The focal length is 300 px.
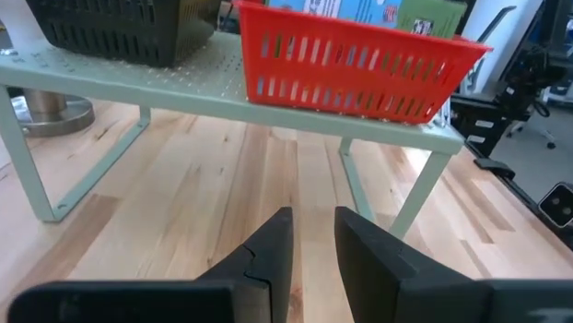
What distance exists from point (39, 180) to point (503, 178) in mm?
585

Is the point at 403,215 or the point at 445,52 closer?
the point at 445,52

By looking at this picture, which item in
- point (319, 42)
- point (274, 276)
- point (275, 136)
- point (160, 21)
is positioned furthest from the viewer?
point (275, 136)

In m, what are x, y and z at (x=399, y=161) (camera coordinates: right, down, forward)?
(0.173, 0.001, 0.454)

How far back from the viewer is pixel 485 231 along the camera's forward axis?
34.5 centimetres

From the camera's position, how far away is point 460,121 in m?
0.756

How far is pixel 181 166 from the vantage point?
1.158 ft

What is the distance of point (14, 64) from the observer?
0.604ft

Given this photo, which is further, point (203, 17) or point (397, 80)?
point (203, 17)

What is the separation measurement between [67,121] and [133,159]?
0.098 metres

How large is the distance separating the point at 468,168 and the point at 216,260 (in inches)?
16.76

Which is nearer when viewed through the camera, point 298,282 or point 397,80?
point 397,80

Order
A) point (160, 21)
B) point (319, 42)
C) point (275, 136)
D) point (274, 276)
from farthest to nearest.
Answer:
point (275, 136)
point (160, 21)
point (319, 42)
point (274, 276)

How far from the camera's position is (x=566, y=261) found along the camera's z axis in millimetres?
323

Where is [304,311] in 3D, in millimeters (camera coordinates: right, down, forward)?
(14, 114, 225)

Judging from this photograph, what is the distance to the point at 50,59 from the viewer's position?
200 millimetres

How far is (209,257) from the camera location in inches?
9.90

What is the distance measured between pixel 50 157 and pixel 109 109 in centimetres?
13.1

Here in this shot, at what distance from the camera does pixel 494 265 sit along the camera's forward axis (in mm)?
299

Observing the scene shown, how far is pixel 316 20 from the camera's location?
16.4 cm

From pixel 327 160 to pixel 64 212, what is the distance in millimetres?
304

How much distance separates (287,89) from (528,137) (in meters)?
4.149

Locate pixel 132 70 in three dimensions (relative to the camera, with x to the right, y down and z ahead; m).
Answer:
(-0.108, -0.063, 0.209)
